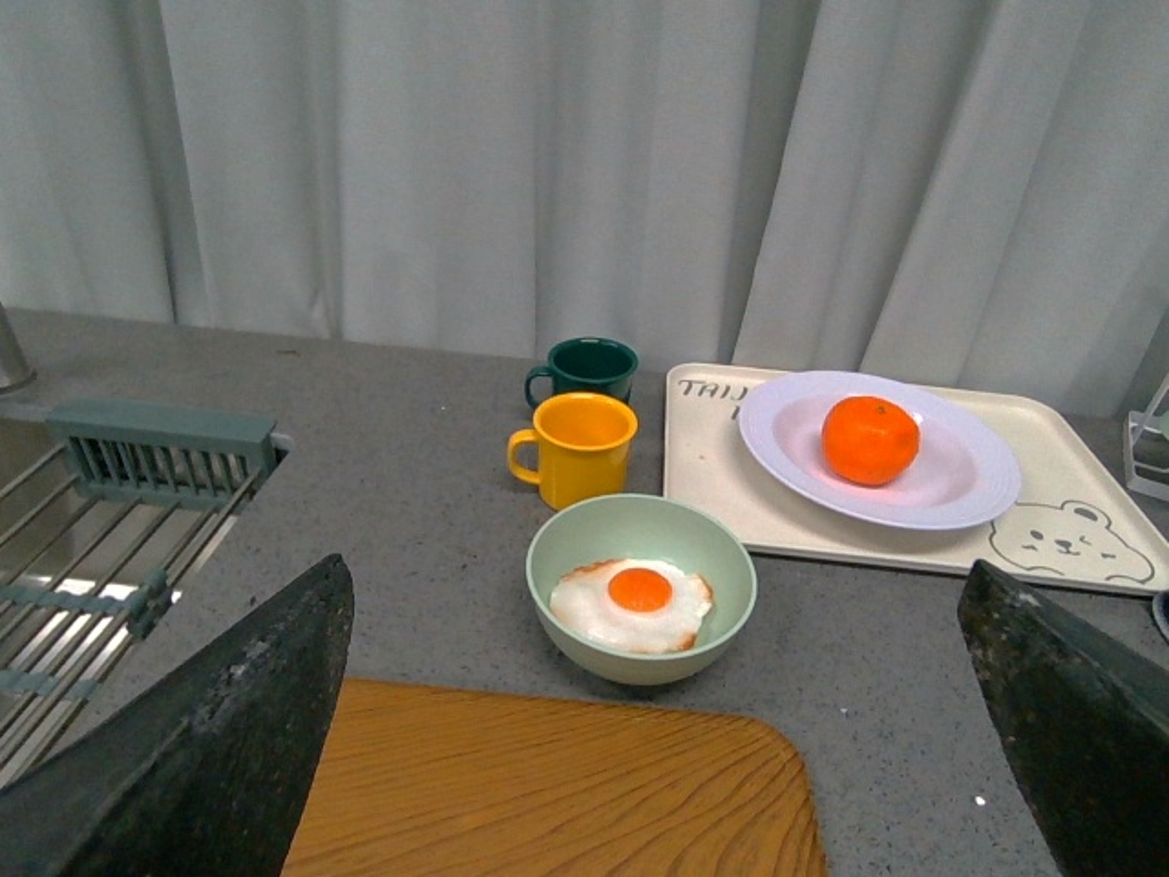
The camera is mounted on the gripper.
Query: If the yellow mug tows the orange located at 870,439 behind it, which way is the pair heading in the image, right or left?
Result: left
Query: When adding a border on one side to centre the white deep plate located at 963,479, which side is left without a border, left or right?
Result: left
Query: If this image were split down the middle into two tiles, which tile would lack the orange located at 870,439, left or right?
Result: left
